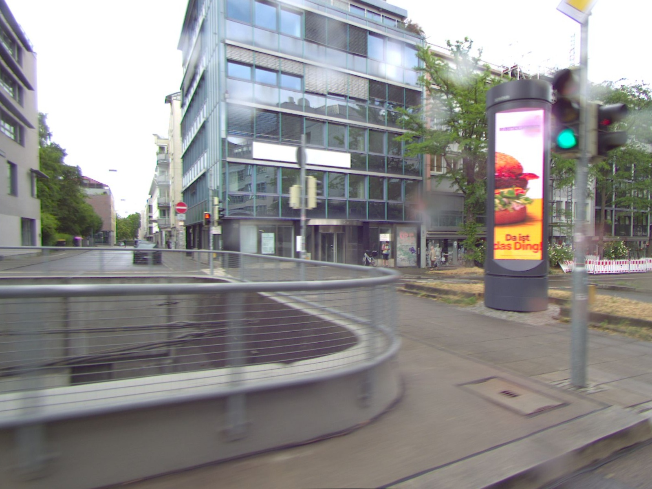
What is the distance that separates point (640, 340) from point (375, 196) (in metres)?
28.0

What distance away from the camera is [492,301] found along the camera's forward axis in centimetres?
914

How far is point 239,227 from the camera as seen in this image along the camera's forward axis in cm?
2382

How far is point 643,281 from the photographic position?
16.4m

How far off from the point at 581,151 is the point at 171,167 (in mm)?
53222

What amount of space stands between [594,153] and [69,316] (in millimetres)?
10023

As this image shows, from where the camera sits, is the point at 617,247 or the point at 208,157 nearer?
the point at 208,157

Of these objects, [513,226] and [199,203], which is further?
[199,203]

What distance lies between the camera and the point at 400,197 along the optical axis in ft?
93.1

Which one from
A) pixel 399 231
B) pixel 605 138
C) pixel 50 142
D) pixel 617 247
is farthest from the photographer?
pixel 50 142

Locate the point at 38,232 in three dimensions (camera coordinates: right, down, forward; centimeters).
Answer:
(-2577, -102, 3815)

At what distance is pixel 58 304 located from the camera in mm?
9014

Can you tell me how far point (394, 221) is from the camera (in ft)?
94.2

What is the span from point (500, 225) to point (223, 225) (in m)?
17.3

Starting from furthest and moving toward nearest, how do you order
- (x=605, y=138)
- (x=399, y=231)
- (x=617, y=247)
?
1. (x=617, y=247)
2. (x=399, y=231)
3. (x=605, y=138)

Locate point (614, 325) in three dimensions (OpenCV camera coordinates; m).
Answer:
(5.25, 1.41, 6.92)

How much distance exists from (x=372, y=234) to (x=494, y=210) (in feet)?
76.4

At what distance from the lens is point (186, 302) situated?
10.0 meters

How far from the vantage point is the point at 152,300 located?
9.81 m

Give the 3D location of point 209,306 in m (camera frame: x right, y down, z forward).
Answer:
(-2.72, 1.40, 9.67)

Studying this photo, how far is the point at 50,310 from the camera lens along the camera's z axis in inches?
353

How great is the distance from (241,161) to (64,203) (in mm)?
54712

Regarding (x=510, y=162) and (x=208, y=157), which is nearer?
(x=510, y=162)
